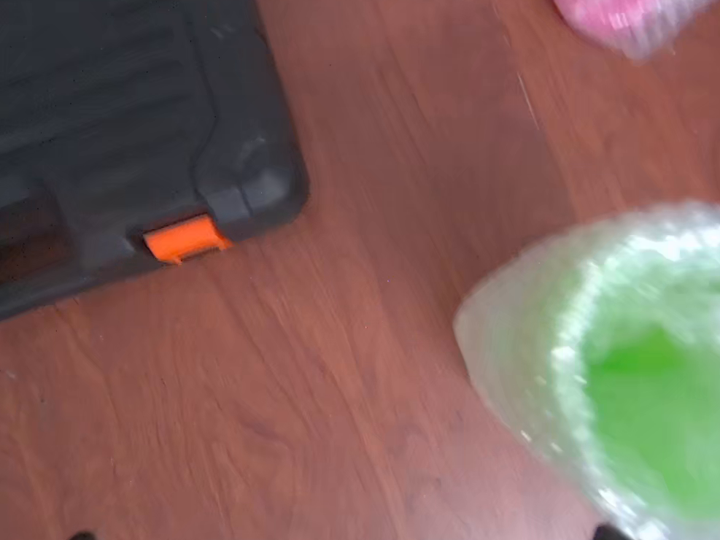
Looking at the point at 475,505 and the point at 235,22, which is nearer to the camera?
the point at 235,22

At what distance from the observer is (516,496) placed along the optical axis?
0.320 metres

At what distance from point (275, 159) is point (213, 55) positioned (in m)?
0.064

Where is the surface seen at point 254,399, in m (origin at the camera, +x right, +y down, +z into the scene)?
(-0.070, 0.080, 0.323)

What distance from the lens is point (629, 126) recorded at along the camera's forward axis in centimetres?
33.3

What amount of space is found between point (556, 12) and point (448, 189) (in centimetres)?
13.9

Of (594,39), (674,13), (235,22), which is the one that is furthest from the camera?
(594,39)

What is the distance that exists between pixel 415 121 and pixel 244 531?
10.94 inches

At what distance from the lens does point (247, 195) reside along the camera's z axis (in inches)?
9.97

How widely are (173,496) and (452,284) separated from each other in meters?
0.224

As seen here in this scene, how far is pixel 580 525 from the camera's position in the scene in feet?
1.045

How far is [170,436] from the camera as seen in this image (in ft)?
1.057

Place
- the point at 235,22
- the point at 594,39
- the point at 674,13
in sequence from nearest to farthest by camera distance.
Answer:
the point at 235,22 → the point at 674,13 → the point at 594,39

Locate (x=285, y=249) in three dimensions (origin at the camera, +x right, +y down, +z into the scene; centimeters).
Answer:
(-5.0, -1.3, 32.9)

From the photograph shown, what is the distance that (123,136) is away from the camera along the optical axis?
0.831ft

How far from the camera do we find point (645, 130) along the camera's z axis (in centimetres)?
33.3

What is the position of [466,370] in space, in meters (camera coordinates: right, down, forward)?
(0.069, 0.061, 0.323)

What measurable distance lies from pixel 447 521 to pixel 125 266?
0.246 m

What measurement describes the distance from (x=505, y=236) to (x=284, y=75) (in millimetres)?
182

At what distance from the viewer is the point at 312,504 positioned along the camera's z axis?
0.320m

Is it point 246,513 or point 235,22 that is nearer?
point 235,22

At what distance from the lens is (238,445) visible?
1.055ft

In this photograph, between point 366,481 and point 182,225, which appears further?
point 366,481
